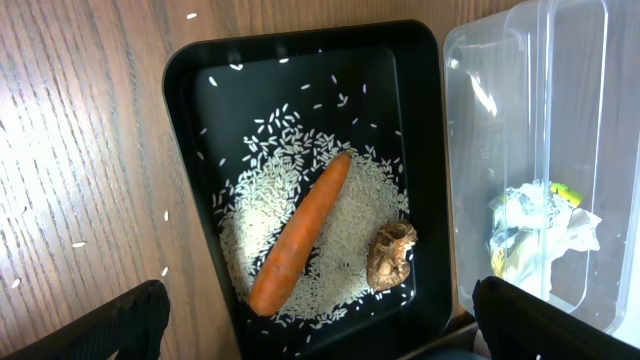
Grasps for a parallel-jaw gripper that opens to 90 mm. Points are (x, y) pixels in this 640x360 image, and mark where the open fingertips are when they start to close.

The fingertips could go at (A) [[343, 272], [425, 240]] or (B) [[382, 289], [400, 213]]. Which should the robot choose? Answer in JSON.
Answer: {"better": "B", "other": "blocked"}

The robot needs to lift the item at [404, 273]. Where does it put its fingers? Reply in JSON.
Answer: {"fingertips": [[369, 294], [400, 208]]}

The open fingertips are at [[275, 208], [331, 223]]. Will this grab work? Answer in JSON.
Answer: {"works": true}

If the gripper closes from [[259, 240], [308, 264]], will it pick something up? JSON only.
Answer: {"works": true}

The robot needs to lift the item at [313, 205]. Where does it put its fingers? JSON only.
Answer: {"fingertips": [[271, 215], [322, 237]]}

